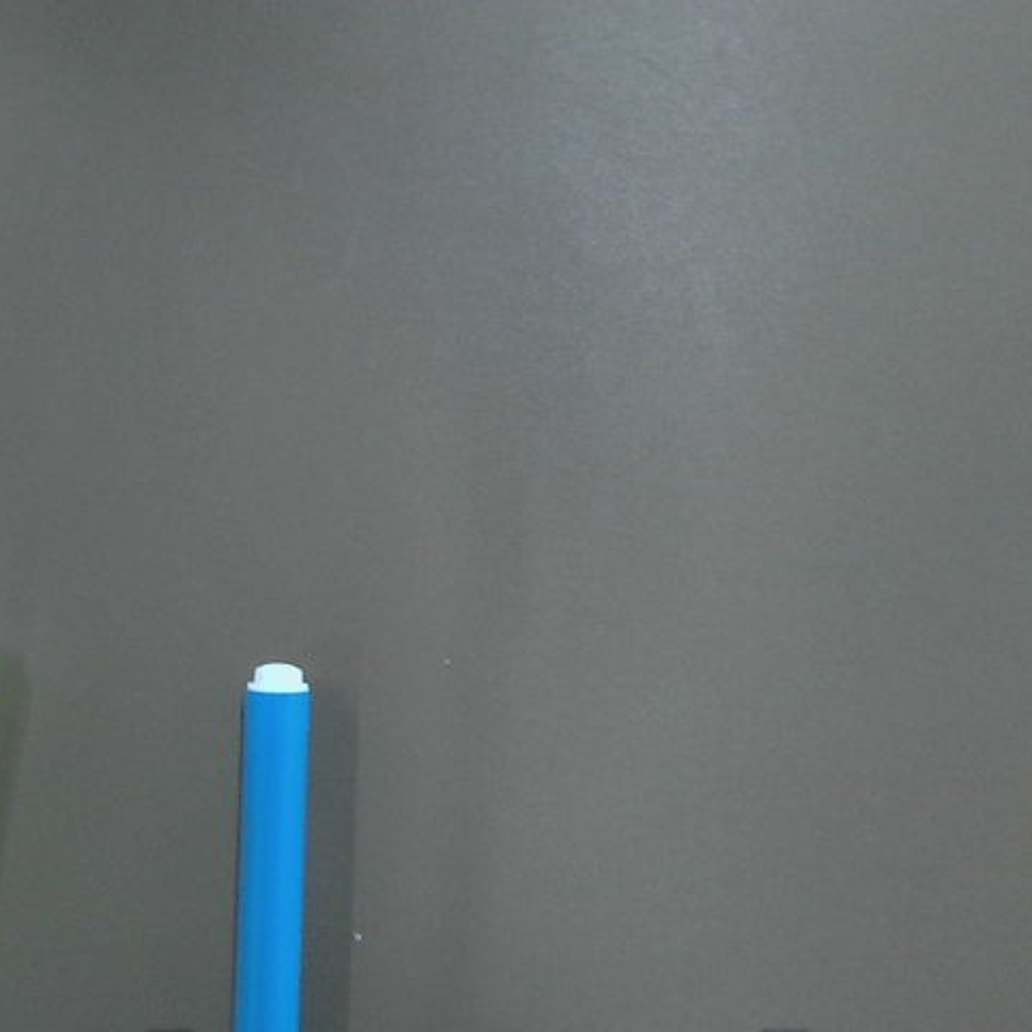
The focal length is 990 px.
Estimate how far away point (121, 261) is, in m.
0.27
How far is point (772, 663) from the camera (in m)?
0.25
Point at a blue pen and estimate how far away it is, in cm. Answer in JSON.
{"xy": [278, 693], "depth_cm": 24.2}
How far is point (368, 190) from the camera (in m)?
0.27
